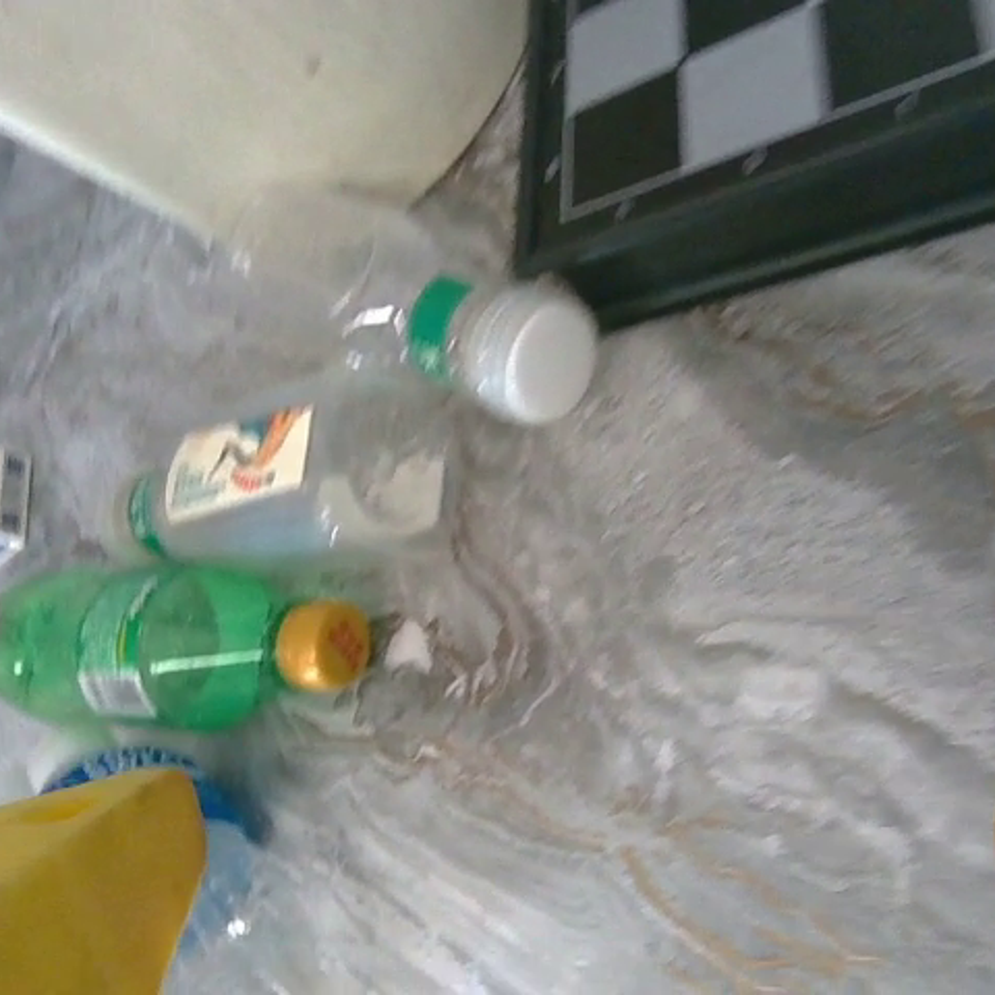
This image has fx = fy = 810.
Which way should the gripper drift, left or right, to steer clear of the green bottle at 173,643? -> Right
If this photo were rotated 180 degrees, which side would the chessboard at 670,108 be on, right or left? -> Left
